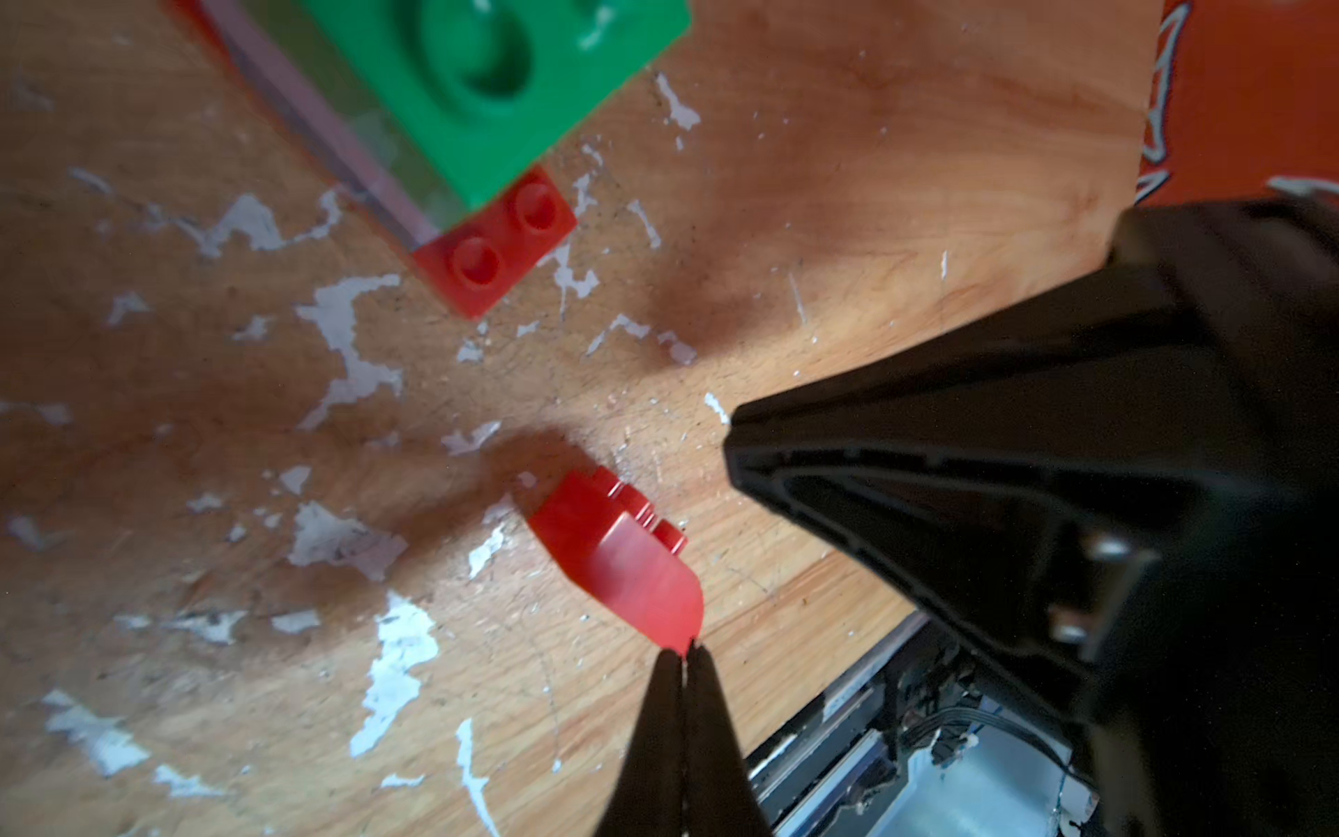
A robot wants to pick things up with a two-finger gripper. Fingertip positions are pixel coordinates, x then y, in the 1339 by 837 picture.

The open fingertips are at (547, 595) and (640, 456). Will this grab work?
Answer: Yes

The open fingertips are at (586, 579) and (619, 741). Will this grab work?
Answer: No

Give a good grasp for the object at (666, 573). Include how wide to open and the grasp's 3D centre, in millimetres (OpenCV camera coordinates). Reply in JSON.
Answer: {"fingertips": [[559, 614], [665, 467]], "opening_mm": 48, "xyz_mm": [-18, 35, 135]}

